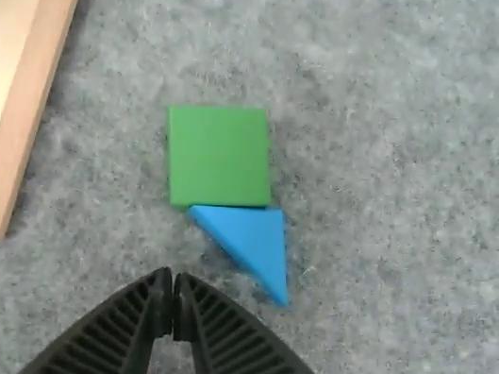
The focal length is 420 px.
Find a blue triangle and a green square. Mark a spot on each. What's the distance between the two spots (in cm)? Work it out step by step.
Blue triangle: at (249, 242), depth ≈ 14.9 cm
Green square: at (220, 157), depth ≈ 15.0 cm
Offset in the image plane ≈ 3.2 cm
Depth offset = 15.0 − 14.9 = 0.1 cm
Straight-line distance = √(offset in the image plane² + depth offset²) = √(3.2² + 0.1²) = 3.2 cm
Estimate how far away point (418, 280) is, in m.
0.179
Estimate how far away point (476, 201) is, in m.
0.196
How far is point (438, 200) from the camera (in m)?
0.189
